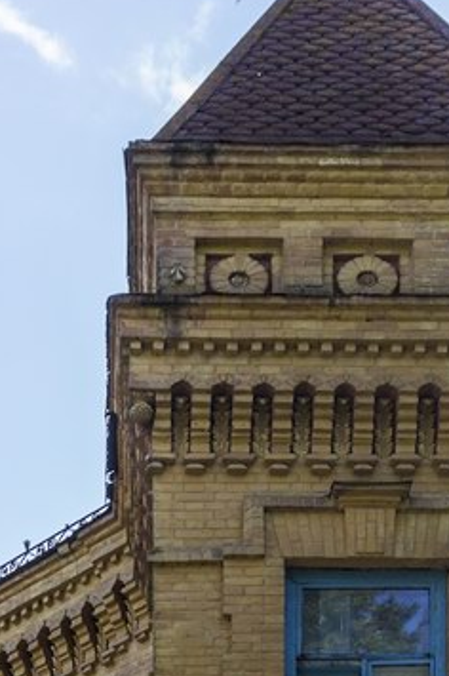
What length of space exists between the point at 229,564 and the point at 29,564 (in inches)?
200

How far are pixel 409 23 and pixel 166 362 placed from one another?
4600 millimetres

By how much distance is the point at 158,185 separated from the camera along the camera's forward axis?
59.8 ft

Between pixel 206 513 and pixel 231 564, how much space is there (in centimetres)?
48

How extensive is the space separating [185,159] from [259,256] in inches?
38.3

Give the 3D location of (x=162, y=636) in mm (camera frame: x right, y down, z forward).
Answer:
(-477, 2295, 17463)

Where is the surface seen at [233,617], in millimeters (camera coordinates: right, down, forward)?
(64, 2141, 17391)

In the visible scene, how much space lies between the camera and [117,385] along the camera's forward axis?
1906cm

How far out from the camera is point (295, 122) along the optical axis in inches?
746

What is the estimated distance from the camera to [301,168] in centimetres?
1824

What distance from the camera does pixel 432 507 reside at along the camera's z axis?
1769cm

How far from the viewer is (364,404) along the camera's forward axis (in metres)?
17.8

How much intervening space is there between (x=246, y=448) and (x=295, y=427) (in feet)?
1.39

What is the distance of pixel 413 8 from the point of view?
2087cm

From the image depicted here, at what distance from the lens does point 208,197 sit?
18.3 m

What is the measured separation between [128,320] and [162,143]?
154cm

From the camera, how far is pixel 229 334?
58.5 feet

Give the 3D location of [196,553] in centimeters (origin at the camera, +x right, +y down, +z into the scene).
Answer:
(-21, 166, 1763)
